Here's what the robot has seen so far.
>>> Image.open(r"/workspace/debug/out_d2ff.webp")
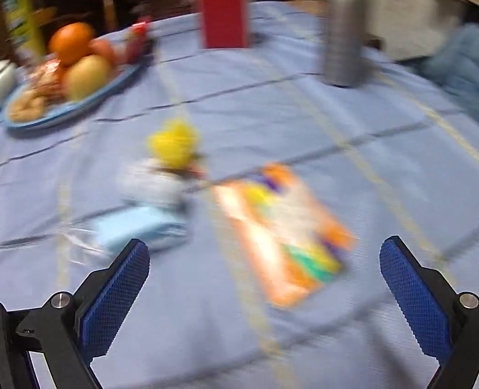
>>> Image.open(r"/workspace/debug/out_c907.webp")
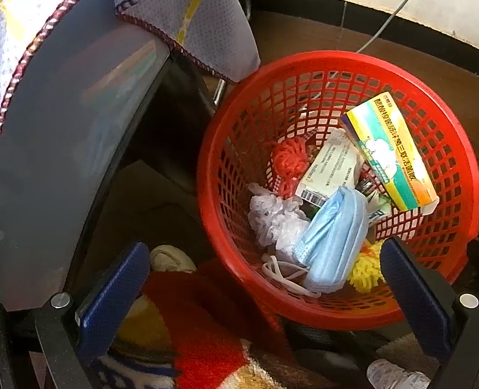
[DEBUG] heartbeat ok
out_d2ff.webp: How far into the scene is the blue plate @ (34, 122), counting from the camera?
0.340 meters.
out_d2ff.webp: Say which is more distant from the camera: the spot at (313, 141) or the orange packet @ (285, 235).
The spot at (313, 141).
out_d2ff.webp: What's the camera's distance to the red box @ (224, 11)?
0.430 meters.
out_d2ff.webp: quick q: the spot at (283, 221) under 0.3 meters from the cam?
Yes.
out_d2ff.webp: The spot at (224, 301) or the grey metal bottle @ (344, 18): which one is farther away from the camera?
The grey metal bottle @ (344, 18).
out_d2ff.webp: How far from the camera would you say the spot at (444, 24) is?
0.783 meters.
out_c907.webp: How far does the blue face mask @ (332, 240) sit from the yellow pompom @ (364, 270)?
0.043 meters.
